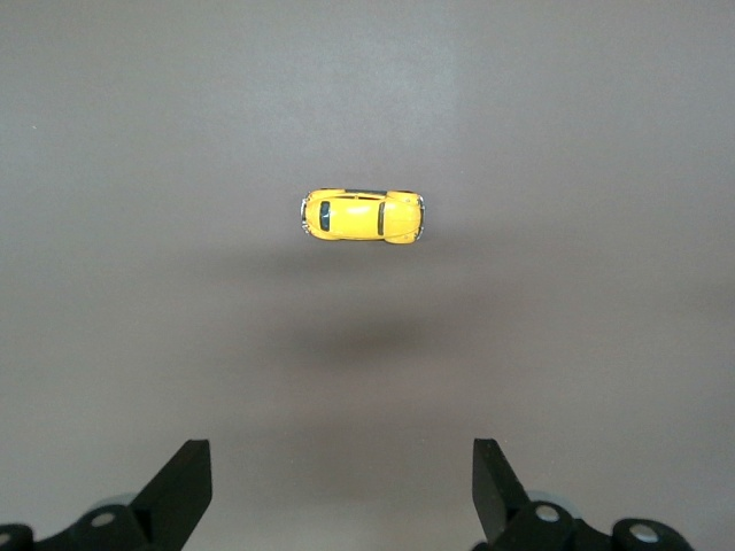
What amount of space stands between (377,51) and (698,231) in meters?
0.349

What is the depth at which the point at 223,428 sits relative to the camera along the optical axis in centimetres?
47.0

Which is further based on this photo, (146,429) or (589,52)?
(146,429)

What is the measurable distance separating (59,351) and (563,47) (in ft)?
1.831

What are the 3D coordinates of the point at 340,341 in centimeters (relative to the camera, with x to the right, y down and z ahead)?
(-3.1, 6.1, 44.9)

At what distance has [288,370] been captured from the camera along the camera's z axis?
455 millimetres

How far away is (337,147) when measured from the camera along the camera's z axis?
403mm

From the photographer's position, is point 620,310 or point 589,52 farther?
point 620,310

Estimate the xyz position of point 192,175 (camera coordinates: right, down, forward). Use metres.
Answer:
(-0.164, -0.097, 0.406)

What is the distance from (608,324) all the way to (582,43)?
0.870ft

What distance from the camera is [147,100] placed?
0.388 m

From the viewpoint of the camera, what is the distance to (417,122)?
0.398 meters

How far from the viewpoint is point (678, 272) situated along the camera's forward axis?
43.6cm

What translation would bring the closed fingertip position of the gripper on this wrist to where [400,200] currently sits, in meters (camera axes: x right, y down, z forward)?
(0.036, -0.132, 0.225)

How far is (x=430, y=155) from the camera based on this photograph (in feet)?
1.330

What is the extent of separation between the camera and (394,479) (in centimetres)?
48.8

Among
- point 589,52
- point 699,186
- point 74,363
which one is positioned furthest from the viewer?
point 74,363

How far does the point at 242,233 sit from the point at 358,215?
118 millimetres

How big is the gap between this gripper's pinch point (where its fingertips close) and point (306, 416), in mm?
319

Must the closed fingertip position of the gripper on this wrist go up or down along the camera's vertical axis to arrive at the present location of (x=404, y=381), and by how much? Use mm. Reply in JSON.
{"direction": "down", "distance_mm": 42}

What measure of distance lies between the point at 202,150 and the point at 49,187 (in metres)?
0.147

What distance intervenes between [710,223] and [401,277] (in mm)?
302

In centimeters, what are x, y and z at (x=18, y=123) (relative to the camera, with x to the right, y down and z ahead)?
(-31.2, -13.9, 39.1)

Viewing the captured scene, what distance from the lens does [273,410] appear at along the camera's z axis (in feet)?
1.527

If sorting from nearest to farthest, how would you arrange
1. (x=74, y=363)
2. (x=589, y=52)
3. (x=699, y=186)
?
(x=589, y=52) < (x=699, y=186) < (x=74, y=363)

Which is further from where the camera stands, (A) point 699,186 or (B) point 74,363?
(B) point 74,363

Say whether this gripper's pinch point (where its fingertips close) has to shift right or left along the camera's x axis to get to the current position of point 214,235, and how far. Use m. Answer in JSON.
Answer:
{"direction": "left", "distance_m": 0.138}
